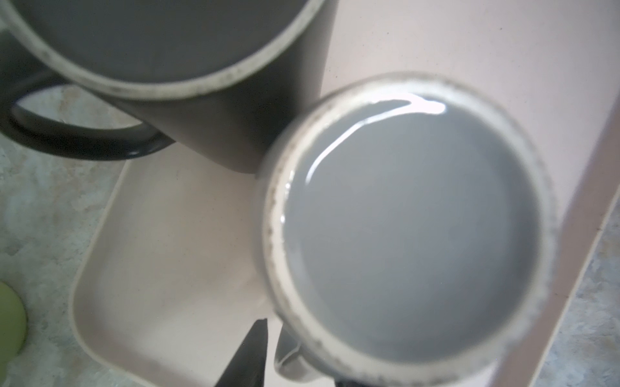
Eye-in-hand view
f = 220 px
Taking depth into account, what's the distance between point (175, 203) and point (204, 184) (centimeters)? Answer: 2.2 cm.
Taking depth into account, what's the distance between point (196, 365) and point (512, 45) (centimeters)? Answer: 28.1 cm.
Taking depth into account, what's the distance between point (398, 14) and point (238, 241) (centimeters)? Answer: 17.1 cm.
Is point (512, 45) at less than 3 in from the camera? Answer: No.
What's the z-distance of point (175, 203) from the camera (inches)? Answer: 5.5 in.
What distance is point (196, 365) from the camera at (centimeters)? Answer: 14.0 cm.
